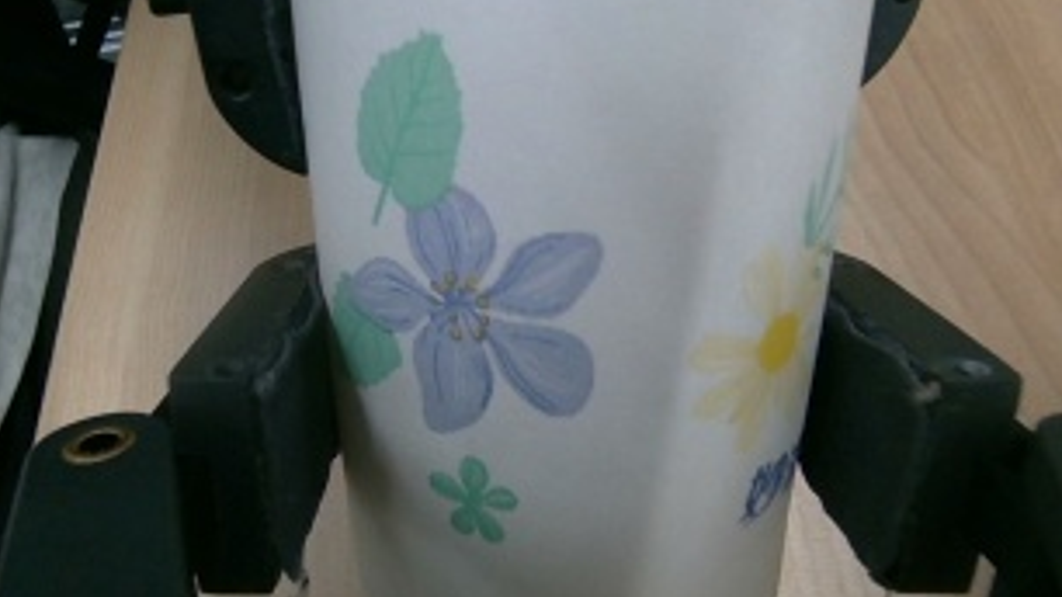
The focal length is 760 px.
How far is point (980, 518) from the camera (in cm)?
6.9
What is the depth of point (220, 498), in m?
0.069
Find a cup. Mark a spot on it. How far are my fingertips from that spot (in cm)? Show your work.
Where the fingertips would meet: pixel (554, 300), depth ≈ 11.2 cm
Cup: pixel (577, 189), depth ≈ 6.2 cm
Forward = object depth − fingertip depth = 6.2 − 11.2 = -5.0 cm
Right of the fingertips ≈ -0.2 cm
Down from the fingertips ≈ -1.2 cm
Distance = √(forward² + right² + down²) = √((-5.0)² + (-0.2)² + (-1.2)²) = 5.1 cm
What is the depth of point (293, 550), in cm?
7.5
